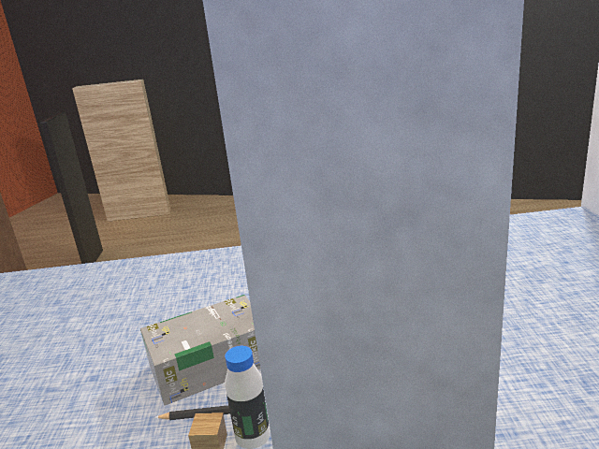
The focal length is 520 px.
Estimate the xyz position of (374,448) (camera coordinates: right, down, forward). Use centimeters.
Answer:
(6.7, 19.8, 46.1)

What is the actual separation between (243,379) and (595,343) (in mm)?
489

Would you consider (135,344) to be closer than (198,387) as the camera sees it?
No

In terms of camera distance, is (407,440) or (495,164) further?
(407,440)

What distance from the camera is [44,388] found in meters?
0.743

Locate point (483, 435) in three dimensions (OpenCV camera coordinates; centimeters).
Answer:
(14.9, 17.1, 42.4)

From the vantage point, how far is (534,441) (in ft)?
1.886

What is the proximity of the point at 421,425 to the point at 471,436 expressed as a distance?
4.0 cm

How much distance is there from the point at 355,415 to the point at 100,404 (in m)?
0.408

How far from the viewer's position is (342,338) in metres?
0.422

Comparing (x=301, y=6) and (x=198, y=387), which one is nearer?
(x=301, y=6)

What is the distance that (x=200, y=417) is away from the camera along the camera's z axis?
2.010ft

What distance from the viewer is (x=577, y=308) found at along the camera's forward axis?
79.5 centimetres

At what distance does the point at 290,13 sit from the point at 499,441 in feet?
1.655

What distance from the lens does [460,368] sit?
40.4 cm

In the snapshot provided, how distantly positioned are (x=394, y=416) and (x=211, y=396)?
0.327 m

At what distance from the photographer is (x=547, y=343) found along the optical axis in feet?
2.380

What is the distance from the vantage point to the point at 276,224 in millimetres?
396

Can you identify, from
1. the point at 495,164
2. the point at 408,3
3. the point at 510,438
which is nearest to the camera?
the point at 408,3

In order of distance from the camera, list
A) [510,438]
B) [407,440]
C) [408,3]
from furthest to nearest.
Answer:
[510,438], [407,440], [408,3]

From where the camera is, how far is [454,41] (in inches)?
12.26

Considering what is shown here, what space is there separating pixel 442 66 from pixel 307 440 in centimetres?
34.5

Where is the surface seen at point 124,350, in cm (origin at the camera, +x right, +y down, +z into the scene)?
(-27.1, 19.5, 80.9)
